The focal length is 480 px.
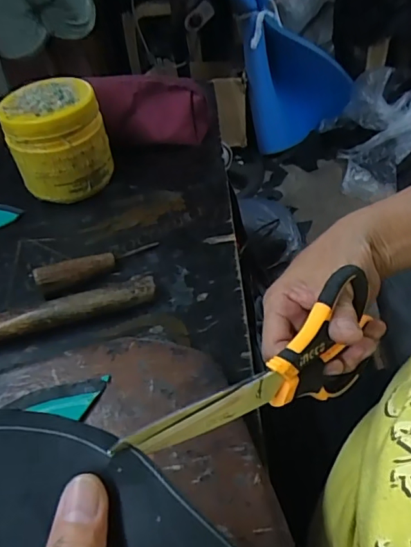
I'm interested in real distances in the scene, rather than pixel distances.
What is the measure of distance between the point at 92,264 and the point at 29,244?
0.312 ft

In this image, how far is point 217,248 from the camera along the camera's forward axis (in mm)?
451

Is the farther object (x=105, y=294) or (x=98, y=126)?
(x=98, y=126)

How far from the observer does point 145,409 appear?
0.33 meters

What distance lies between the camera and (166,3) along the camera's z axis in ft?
6.03

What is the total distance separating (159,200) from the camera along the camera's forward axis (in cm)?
51.2

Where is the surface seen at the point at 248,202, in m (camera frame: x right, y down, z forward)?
(0.120, -0.198, 1.327)

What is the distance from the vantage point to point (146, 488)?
193 millimetres

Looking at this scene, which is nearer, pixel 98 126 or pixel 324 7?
pixel 98 126

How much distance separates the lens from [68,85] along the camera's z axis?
490 millimetres

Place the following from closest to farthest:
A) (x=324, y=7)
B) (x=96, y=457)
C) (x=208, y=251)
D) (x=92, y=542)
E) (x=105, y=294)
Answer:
(x=92, y=542), (x=96, y=457), (x=105, y=294), (x=208, y=251), (x=324, y=7)

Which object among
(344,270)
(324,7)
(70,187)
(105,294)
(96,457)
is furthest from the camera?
(324,7)

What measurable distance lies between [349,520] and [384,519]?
0.07m

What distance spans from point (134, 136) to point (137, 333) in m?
0.27

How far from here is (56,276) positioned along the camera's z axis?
41.7 centimetres

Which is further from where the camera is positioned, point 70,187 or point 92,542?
point 70,187

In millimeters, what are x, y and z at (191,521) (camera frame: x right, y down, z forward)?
(-5, 97, 189)

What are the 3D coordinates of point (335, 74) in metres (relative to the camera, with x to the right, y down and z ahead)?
(0.510, -0.781, 1.858)

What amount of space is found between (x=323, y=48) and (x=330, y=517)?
70.81 inches

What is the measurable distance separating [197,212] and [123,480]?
329mm

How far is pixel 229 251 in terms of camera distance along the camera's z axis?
44.8cm

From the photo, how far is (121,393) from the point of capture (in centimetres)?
33.8

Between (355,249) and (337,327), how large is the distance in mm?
77
